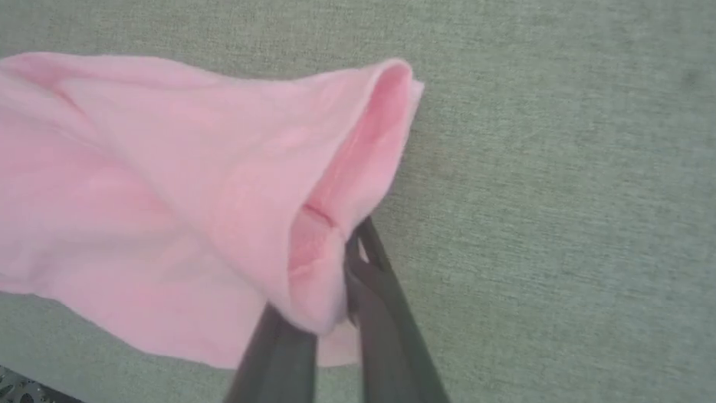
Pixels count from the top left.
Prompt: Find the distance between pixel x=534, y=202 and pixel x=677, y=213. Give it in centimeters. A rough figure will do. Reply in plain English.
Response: The direct distance between pixel x=534, y=202 and pixel x=677, y=213 works out to 5 cm.

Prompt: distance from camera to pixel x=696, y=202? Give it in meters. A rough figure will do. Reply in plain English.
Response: The range from the camera to pixel x=696, y=202 is 0.14 m.

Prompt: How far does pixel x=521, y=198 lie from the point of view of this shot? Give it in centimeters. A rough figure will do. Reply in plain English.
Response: The z-distance from the camera to pixel x=521, y=198 is 15 cm.

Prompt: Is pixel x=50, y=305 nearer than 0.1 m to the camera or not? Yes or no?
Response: No

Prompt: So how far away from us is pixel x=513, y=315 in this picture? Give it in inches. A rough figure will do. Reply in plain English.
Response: Looking through the camera, pixel x=513, y=315 is about 6 in away.

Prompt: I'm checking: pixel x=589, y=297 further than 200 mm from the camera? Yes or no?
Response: No

